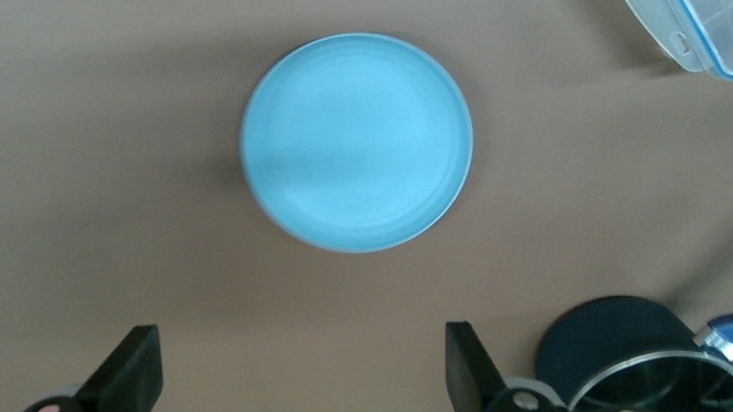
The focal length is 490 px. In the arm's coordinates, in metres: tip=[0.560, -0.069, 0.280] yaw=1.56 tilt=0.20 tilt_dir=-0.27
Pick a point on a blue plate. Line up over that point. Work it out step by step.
Blue plate: pixel (357, 142)
Going straight down, the gripper lands at: (337, 122)
Offset right in the picture ≈ 0.018 m
Offset up in the picture ≈ -0.018 m
Picture right, in the arm's axes = (cos(yaw), sin(yaw)) = (cos(1.56), sin(1.56)) = (0.011, 1.000)
Picture up, in the arm's axes = (-sin(yaw), cos(yaw)) = (-1.000, 0.011)
Move = offset right × picture right + offset up × picture up = 0.018 × (0.011, 1.000) + (-0.018) × (-1.000, 0.011) = (0.018, 0.018) m
New position = tip + move = (0.560, -0.069) + (0.018, 0.018) = (0.578, -0.051) m
Distance to move = √(0.018² + 0.018²) = 0.025 m
Lined up before the move (within 0.02 m)? 0.025 ≥ 0.02, so no
